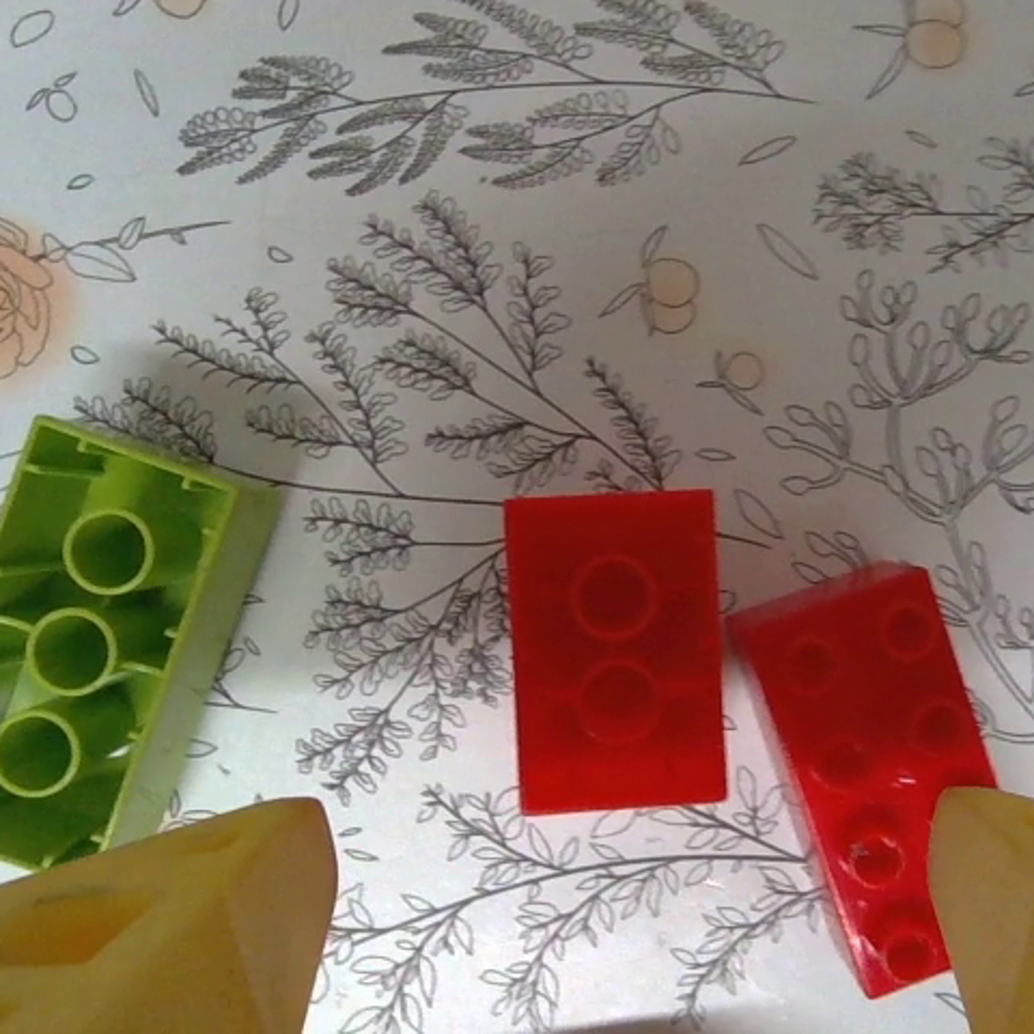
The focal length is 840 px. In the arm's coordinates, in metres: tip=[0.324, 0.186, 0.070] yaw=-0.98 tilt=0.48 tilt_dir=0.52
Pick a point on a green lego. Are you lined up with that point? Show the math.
Green lego: pixel (128, 548)
Where the gripper would land: (625, 762)
Offset right in the image ≈ -0.077 m
Offset up in the image ≈ 0.034 m
Image right, in the arm's axes = (cos(yaw), sin(yaw)) = (cos(-0.98), sin(-0.98)) = (0.557, -0.830)
Image up, in the arm's axes = (-sin(yaw), cos(yaw)) = (0.830, 0.557)
Move = offset right × image right + offset up × image up = -0.077 × (0.557, -0.830) + 0.034 × (0.830, 0.557) = (-0.015, 0.083) m
Target = tip + move = (0.324, 0.186) + (-0.015, 0.083) = (0.309, 0.269) m
Length of the move = √((-0.015)² + 0.083²) = 0.084 m
Lined up (within 0.02 m)? 0.084 ≥ 0.02, so no
